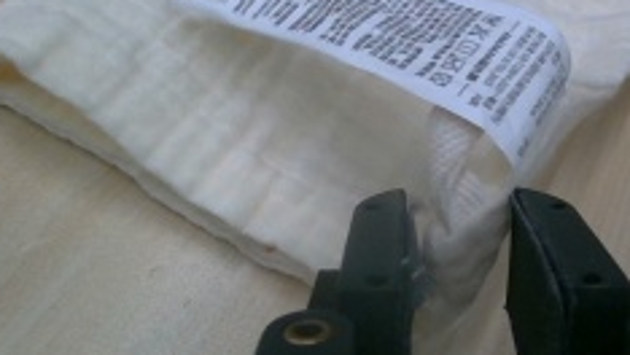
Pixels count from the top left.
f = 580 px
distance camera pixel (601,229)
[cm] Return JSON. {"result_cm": 14.2}
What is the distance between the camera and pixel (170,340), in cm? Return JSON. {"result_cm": 12.0}
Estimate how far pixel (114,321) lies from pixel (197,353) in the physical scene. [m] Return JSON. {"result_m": 0.018}
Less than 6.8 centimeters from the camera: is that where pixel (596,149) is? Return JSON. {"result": false}
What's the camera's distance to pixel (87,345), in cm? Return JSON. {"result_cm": 11.8}
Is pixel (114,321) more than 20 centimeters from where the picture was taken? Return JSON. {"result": false}
